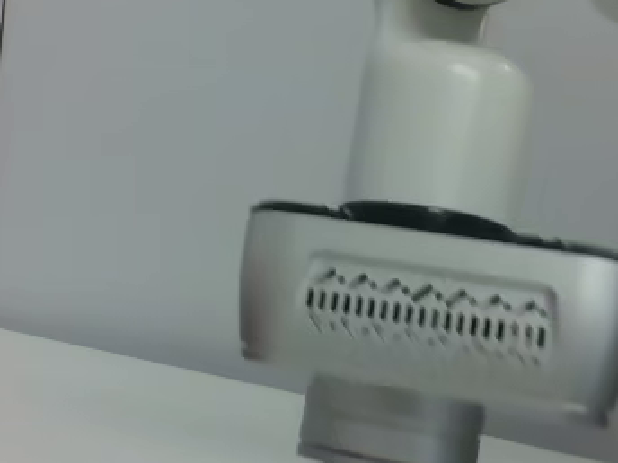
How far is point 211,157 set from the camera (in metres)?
0.921

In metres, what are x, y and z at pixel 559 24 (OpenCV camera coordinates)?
(0.193, -0.162, 0.885)

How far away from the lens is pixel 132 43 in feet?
2.983

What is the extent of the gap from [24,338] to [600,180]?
0.490 metres

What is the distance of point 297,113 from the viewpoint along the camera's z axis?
91.0 centimetres

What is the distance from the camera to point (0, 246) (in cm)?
94.7

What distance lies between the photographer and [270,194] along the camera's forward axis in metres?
0.923

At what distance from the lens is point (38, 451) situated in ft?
2.287

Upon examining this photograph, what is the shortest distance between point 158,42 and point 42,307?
0.256 m

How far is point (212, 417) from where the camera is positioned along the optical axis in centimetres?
80.9

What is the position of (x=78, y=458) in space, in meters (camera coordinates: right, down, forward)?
(-0.149, 0.148, 0.699)

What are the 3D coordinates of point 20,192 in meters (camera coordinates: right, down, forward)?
(-0.251, -0.034, 0.938)

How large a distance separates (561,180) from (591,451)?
0.744 ft

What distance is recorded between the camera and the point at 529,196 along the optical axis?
907 millimetres

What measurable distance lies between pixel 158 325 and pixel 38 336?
0.110m

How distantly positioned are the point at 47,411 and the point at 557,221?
1.418ft

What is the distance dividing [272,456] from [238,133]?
28.9 cm

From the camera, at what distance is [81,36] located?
910mm
